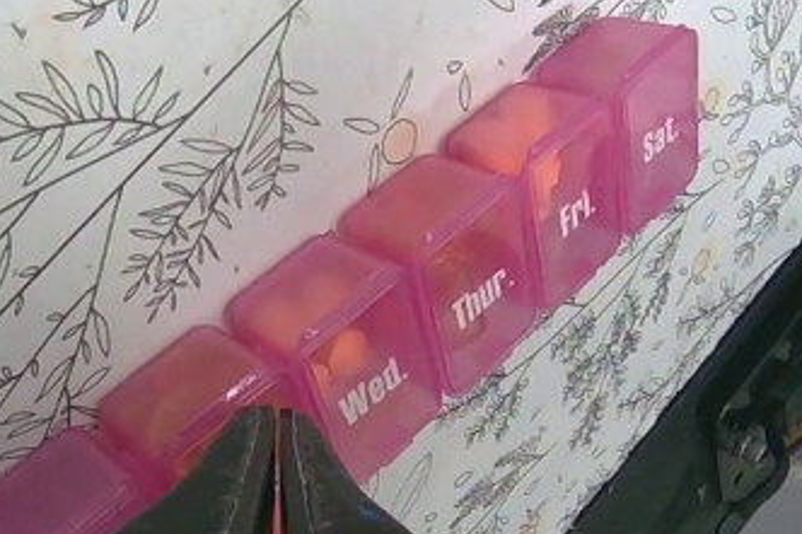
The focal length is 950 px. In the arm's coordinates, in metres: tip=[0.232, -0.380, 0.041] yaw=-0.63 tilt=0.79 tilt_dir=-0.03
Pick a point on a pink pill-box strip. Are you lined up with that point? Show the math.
Pink pill-box strip: pixel (494, 223)
Spot straight below the gripper: (271, 430)
Gap right in the picture ≈ 0.053 m
Gap up in the picture ≈ 0.020 m
Picture right, in the arm's axes = (cos(yaw), sin(yaw)) = (cos(-0.63), sin(-0.63)) = (0.808, -0.589)
Picture up, in the arm's axes = (-sin(yaw), cos(yaw)) = (0.589, 0.808)
Move = gap right * picture right + gap up * picture up = 0.053 * (0.808, -0.589) + 0.020 * (0.589, 0.808) = (0.055, -0.015) m
Target = tip + move = (0.232, -0.380) + (0.055, -0.015) = (0.287, -0.395) m
Distance to move = sqrt(0.055^2 + (-0.015)^2) = 0.057 m
Lined up (within 0.02 m)? 0.057 >= 0.02, so no
